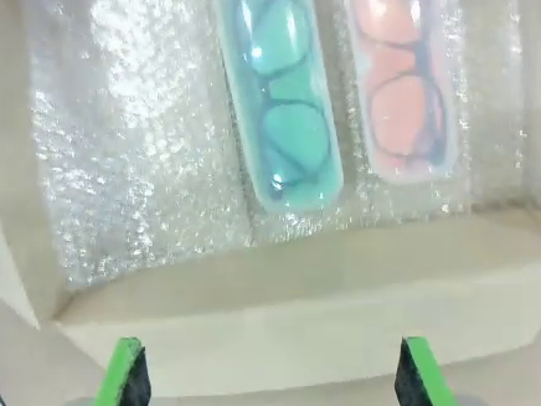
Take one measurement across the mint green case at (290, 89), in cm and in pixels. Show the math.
Actual size ≈ 6.2 cm
Endpoints: (233, 100), (327, 83)
Size in pixels = sqrt((327 - 233)^2 + (100 - 83)^2) = 96 px
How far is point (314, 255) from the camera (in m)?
0.294
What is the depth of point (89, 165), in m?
0.295
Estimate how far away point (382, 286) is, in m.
0.257
